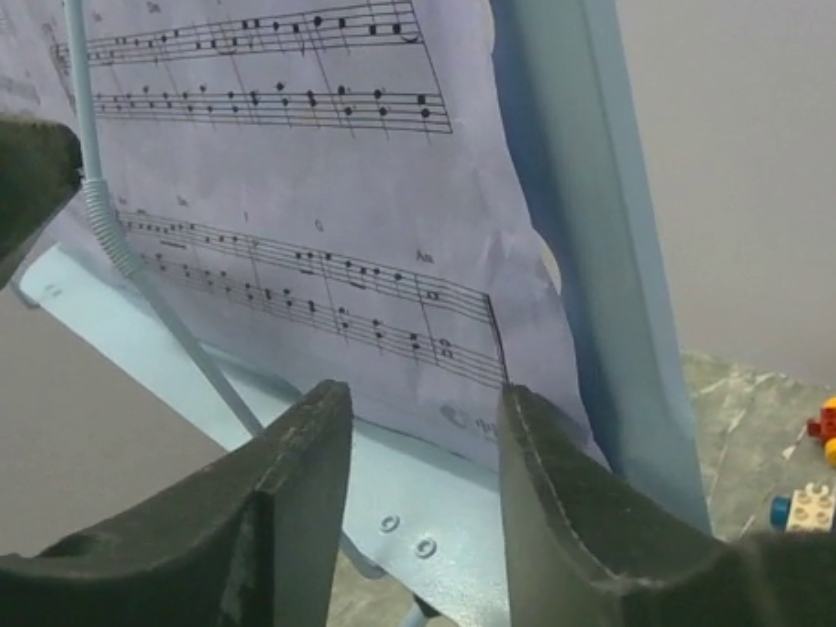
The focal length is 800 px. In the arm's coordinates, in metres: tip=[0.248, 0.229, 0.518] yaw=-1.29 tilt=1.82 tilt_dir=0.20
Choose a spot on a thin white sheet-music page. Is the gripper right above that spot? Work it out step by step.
Thin white sheet-music page: at (314, 178)
Spot straight below the gripper: (476, 522)
Gap right in the picture ≈ -0.013 m
Gap up in the picture ≈ 0.037 m
Picture right, in the arm's axes = (cos(yaw), sin(yaw)) = (cos(-1.29), sin(-1.29)) = (0.277, -0.961)
Picture up, in the arm's axes = (-sin(yaw), cos(yaw)) = (0.961, 0.277)
Move = gap right * picture right + gap up * picture up = -0.013 * (0.277, -0.961) + 0.037 * (0.961, 0.277) = (0.032, 0.023) m
New position = tip + move = (0.248, 0.229) + (0.032, 0.023) = (0.280, 0.252) m
Length of the move = sqrt(0.032^2 + 0.023^2) = 0.039 m
Lined up (within 0.02 m)? 0.039 >= 0.02, so no
